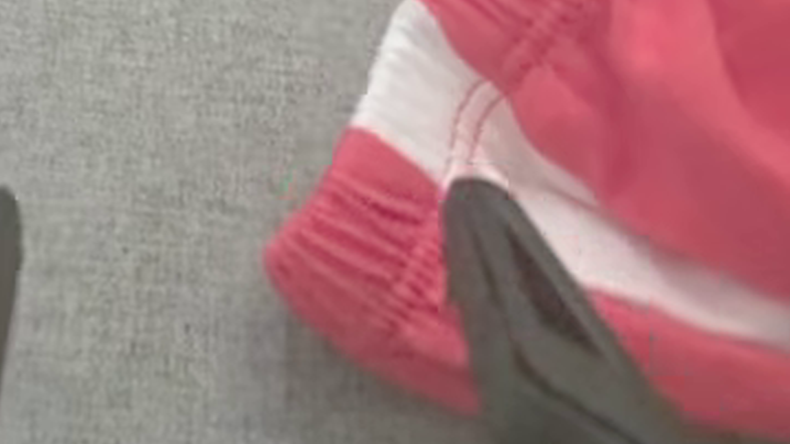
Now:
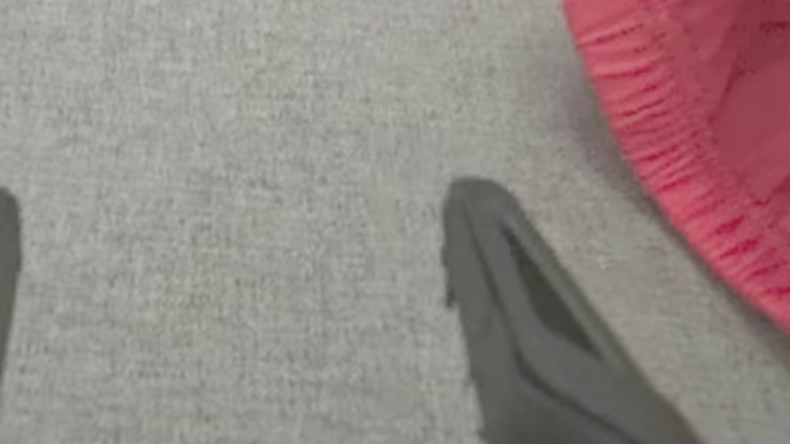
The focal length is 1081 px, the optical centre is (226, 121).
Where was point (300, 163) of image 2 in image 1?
[266, 182]
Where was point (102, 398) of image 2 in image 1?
out of view
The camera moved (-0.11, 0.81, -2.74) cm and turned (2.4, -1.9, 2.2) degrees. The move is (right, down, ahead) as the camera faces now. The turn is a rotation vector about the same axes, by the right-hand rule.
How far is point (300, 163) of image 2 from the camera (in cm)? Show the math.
Same point in image 1: (266, 182)
Lens distortion: small
Corrected for the turn = (266, 182) rotated by (-2.4, 1.9, -2.2) degrees = (305, 225)
Disparity in y = 225 - 163 = 62 px
Pixels from centre = 225 - 121 = 104 px
Depth = (focal length * move down - pixels from centre * move ahead) / disparity = (1081 * 0.81 - 104 * (-2.74)) / 62 = (875.61 - (-284.96)) / 62 = 1160.57 / 62 = 18.7 cm
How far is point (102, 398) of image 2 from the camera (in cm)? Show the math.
Same point in image 1: out of view, so can't triangulate
Depth ~ 15.4 cm
